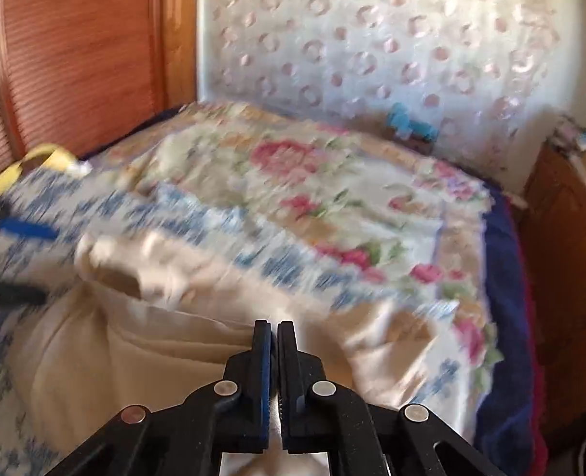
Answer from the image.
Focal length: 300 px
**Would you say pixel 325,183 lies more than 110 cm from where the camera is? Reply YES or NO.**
NO

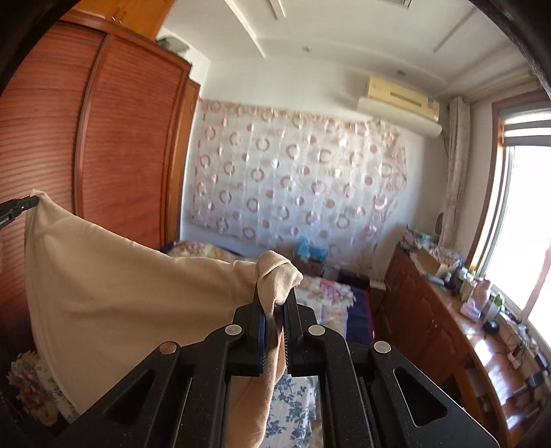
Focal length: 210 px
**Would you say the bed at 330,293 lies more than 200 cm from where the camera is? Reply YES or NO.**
NO

